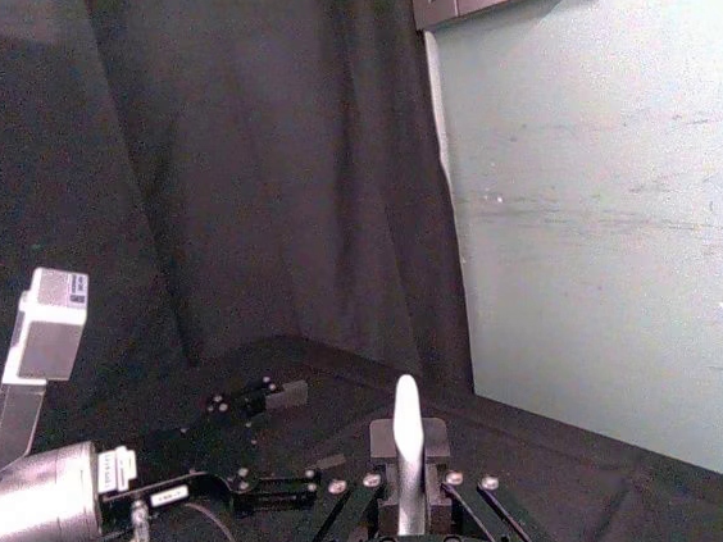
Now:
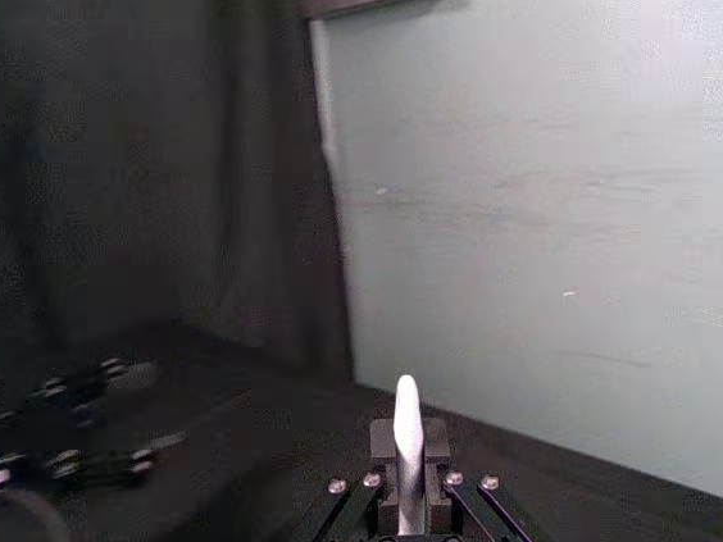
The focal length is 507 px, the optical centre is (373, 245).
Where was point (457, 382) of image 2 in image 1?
[588, 399]
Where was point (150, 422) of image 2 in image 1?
[294, 436]
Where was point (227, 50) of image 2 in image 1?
[343, 69]
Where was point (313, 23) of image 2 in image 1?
[426, 35]
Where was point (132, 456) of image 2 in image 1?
[309, 478]
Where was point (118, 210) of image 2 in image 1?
[247, 230]
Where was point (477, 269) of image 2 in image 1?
[611, 279]
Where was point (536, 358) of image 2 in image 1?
[684, 375]
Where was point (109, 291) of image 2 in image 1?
[240, 307]
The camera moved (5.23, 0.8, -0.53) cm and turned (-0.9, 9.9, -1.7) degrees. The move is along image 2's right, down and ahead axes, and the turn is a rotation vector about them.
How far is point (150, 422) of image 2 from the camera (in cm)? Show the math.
Same point in image 1: (294, 436)
Lens distortion: small
Corrected for the turn = (294, 436) rotated by (0.9, -9.9, 1.7) degrees = (196, 431)
Parallax in x = 196 - 150 = 46 px
Pixels from centre = 196 - 373 = -177 px
Depth = (focal length · move right - pixels from centre · move ahead) / parallax = (507 · 5.23 - (-177) · (-0.53)) / 46 = (2651.61 - 93.81) / 46 = 2557.8 / 46 = 55.6 cm
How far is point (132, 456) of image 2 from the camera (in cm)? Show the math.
Same point in image 1: (309, 478)
Lens distortion: small
Corrected for the turn = (309, 478) rotated by (0.9, -9.9, 1.7) degrees = (211, 474)
Parallax in x = 211 - 132 = 79 px
Pixels from centre = 211 - 373 = -162 px
Depth = (focal length · move right - pixels from centre · move ahead) / parallax = (507 · 5.23 - (-162) · (-0.53)) / 79 = (2651.61 - 85.86) / 79 = 2565.75 / 79 = 32.5 cm
